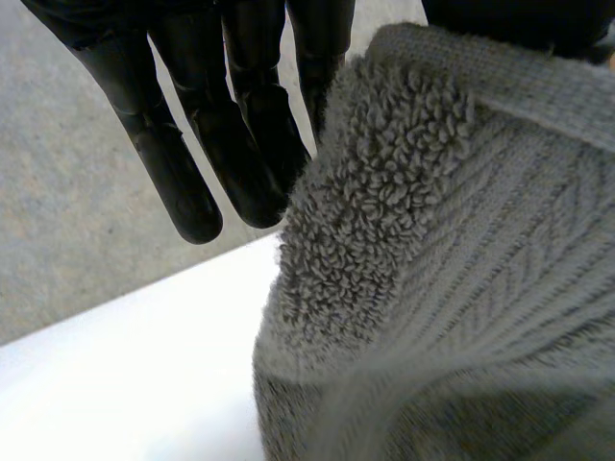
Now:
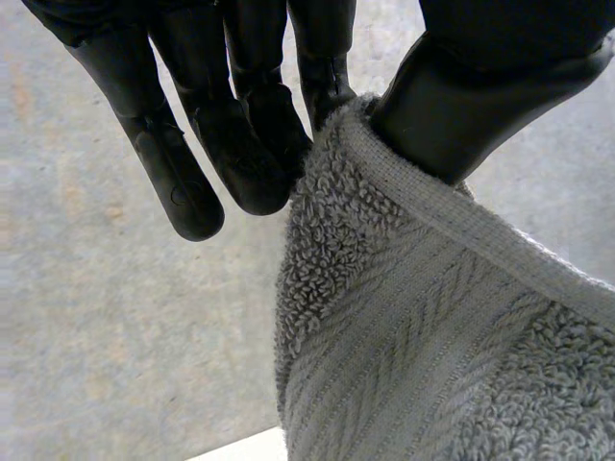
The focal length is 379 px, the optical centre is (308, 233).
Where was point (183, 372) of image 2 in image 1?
[115, 202]
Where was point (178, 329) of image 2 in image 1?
[98, 157]
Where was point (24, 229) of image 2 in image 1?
out of view
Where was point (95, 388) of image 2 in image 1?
[17, 224]
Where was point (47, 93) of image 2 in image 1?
out of view
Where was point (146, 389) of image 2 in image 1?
[77, 222]
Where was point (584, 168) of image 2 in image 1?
out of view
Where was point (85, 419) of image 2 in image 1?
[14, 256]
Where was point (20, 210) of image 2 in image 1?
out of view
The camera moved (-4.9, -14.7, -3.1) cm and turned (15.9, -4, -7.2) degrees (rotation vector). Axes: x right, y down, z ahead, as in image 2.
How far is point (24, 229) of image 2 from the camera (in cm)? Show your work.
In image 1: out of view, so can't triangulate
Estimated depth ≈ 53.3 cm
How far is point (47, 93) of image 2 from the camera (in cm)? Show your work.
In image 1: out of view, so can't triangulate
Estimated depth ≈ 55.5 cm
